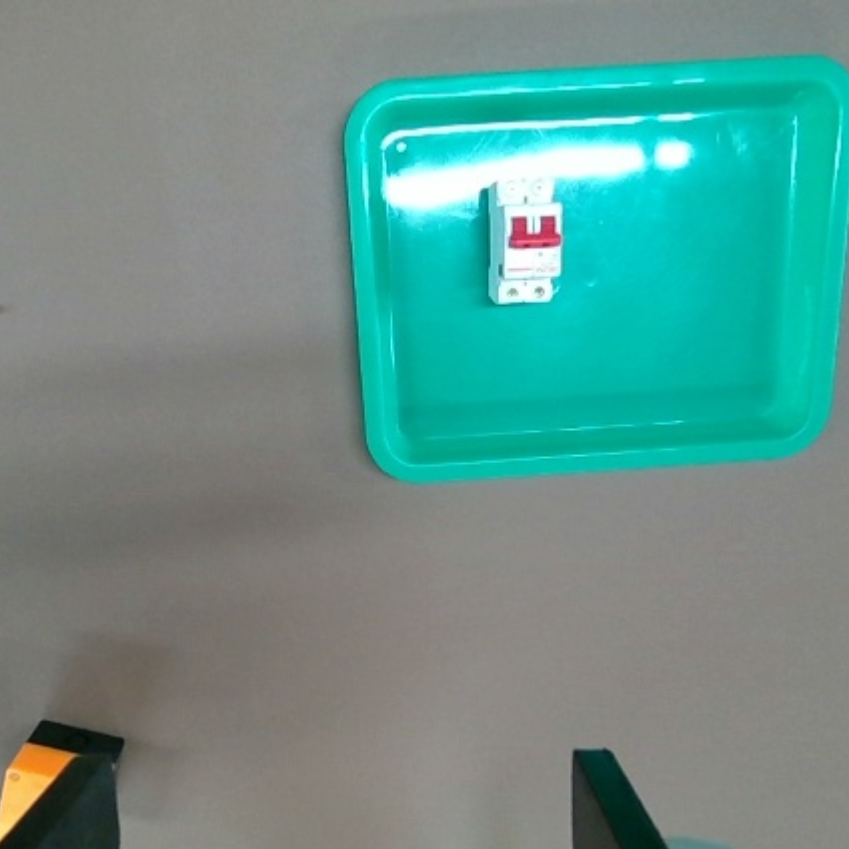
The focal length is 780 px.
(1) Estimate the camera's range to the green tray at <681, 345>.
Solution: 56.2cm.
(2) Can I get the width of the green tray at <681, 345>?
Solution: 33.4cm.
